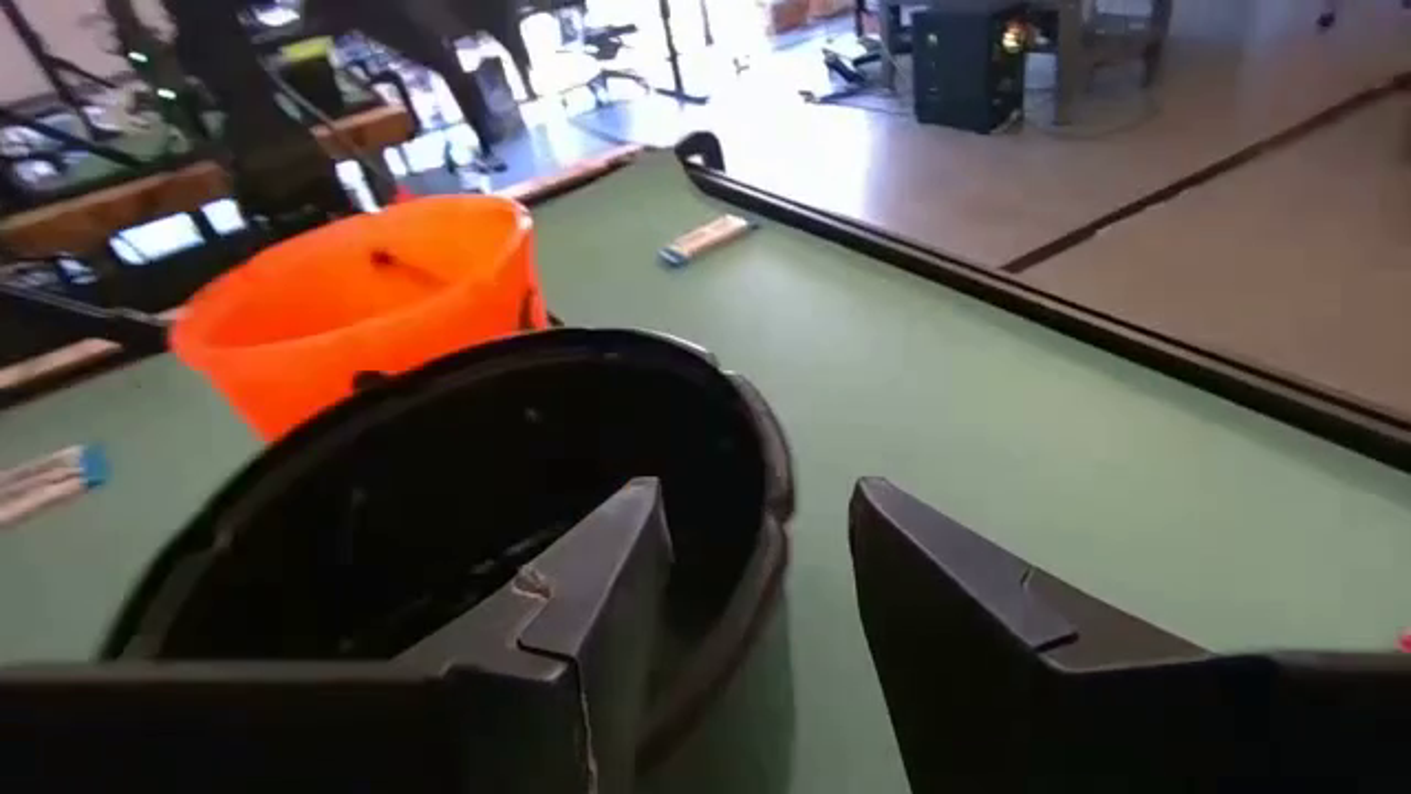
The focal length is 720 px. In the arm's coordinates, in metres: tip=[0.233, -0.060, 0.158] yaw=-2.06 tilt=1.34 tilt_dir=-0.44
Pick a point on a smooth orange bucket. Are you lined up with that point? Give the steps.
Smooth orange bucket: at (404, 285)
Spot straight below the gripper: below the picture
Offset right in the picture ≈ -0.219 m
Offset up in the picture ≈ 0.326 m
Picture right, in the arm's axes = (cos(yaw), sin(yaw)) = (cos(-2.06), sin(-2.06)) = (-0.470, -0.883)
Picture up, in the arm's axes = (-sin(yaw), cos(yaw)) = (0.883, -0.470)
Move = offset right · picture right + offset up · picture up = -0.219 · (-0.470, -0.883) + 0.326 · (0.883, -0.470) = (0.391, 0.040) m
New position = tip + move = (0.233, -0.060) + (0.391, 0.040) = (0.624, -0.020) m
Distance to move = √(0.391² + 0.040²) = 0.393 m
Lined up (within 0.02 m)? 0.393 ≥ 0.02, so no
